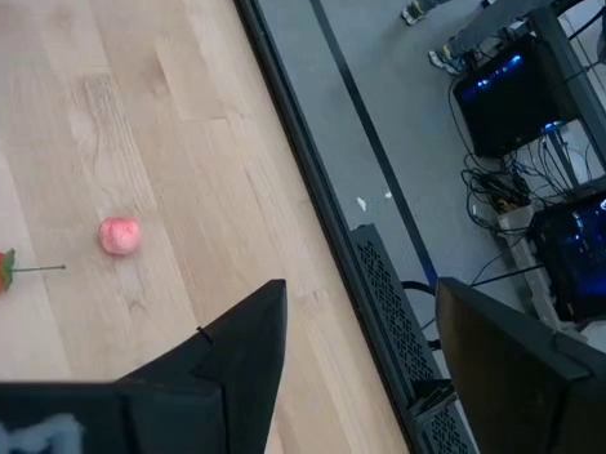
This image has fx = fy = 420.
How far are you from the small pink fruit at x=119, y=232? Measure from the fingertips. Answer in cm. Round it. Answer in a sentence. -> The separation between the fingertips and the small pink fruit at x=119, y=232 measures 25 centimetres.
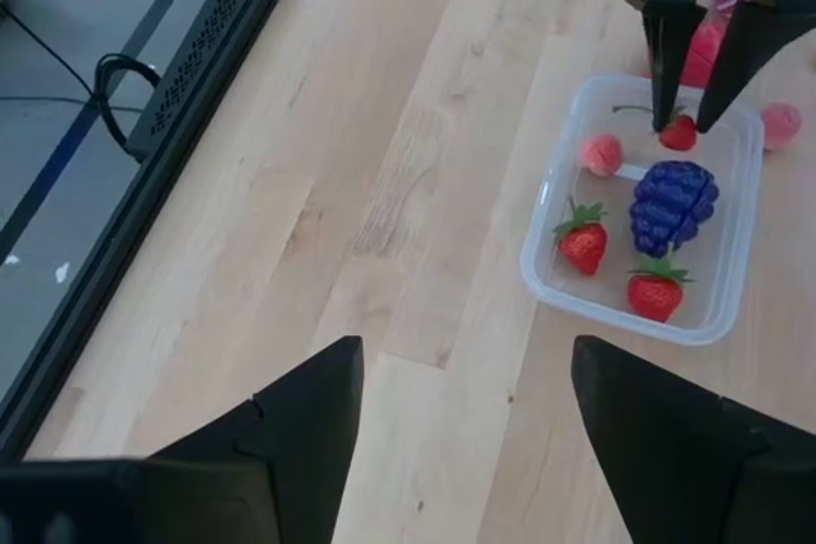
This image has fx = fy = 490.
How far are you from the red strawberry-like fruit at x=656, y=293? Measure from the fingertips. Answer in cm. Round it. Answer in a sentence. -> The separation between the fingertips and the red strawberry-like fruit at x=656, y=293 measures 23 centimetres.
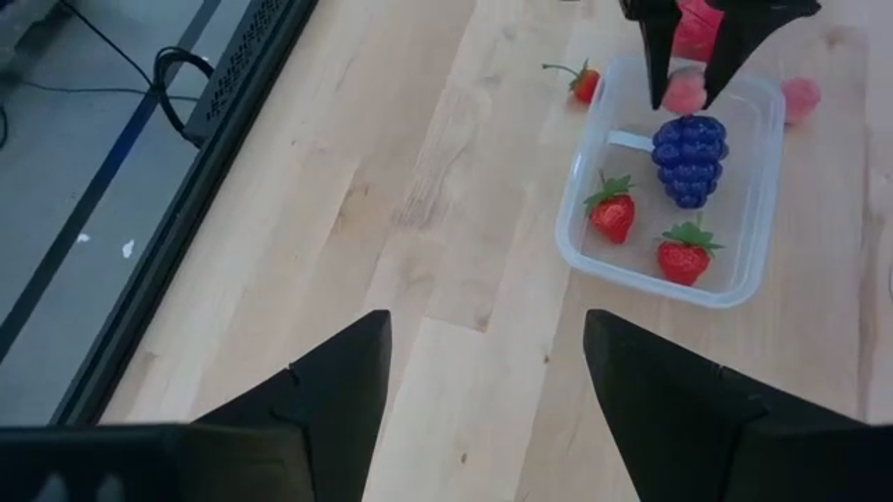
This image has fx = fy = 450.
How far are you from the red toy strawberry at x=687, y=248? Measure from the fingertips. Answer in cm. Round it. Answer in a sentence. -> The separation between the fingertips and the red toy strawberry at x=687, y=248 measures 24 centimetres.
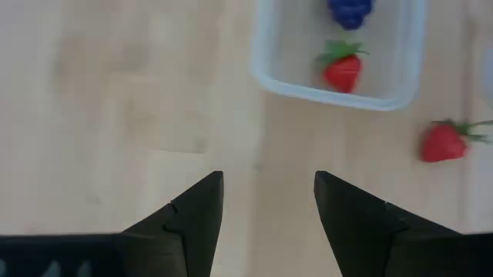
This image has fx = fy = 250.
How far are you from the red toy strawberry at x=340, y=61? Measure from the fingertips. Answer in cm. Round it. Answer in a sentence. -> The separation between the fingertips and the red toy strawberry at x=340, y=61 measures 15 centimetres.
